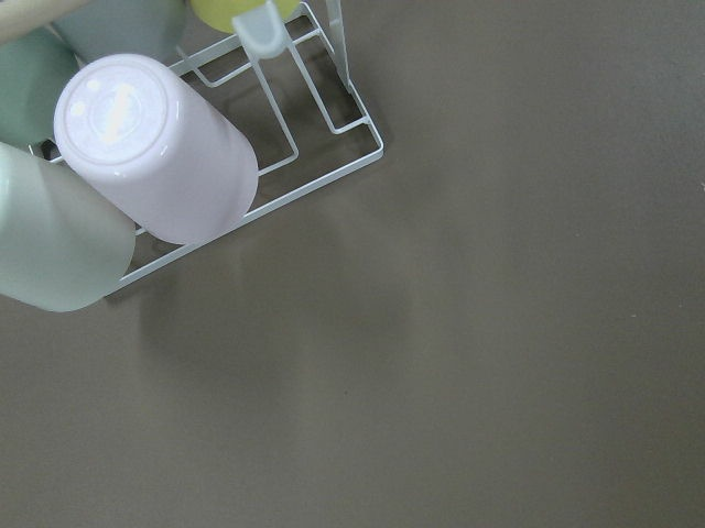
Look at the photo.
(1) How far are the point at (676, 328) and the point at (510, 484) from each other (mm)?
Solution: 152mm
(2) How far does the point at (686, 53) lie from the point of view of this shot (mm)?
Solution: 372mm
(3) I'm checking: the point at (376, 251) further than 780mm from the camera?
Solution: no
(4) Distance of the point at (510, 484) from the lens (mm)?
Solution: 329mm
(5) From where this photo was taken, how far away is the point at (323, 73) (mm)?
Solution: 380mm
